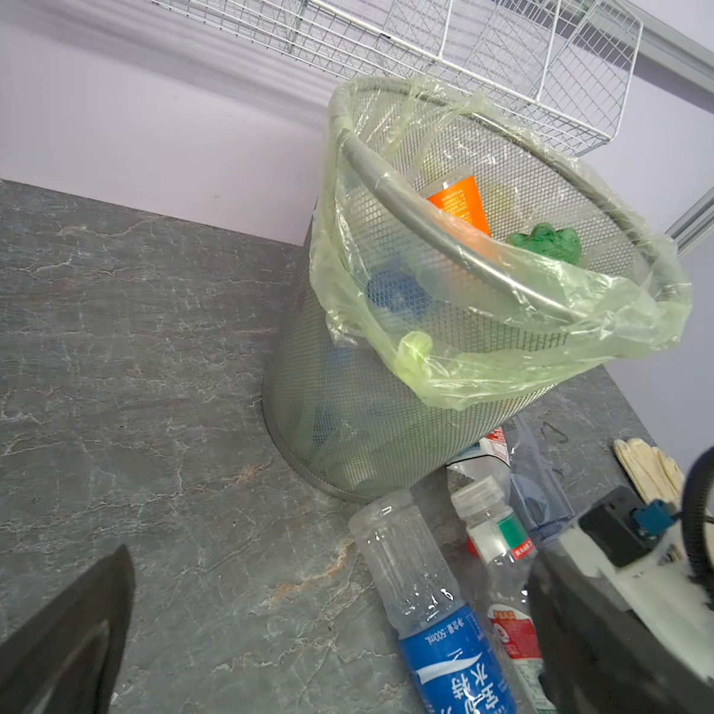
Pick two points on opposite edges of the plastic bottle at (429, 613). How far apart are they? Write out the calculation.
Real size ≈ 6.0 cm
Edge pixels: (395, 629), (462, 599)
Apparent size = √((462 − 395)² + (629 − 599)²) = 73 px
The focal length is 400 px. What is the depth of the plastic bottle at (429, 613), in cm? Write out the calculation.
Distance = focal length × real size ÷ apparent size = 400 × 6.0 ÷ 73 = 32.9 cm
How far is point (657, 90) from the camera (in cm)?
55.1
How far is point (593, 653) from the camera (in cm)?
7.1
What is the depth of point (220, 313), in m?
0.500
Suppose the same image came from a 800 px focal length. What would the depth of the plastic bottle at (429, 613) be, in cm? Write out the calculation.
Distance = focal length × real size ÷ apparent size = 800 × 6.0 ÷ 73 = 65.8 cm
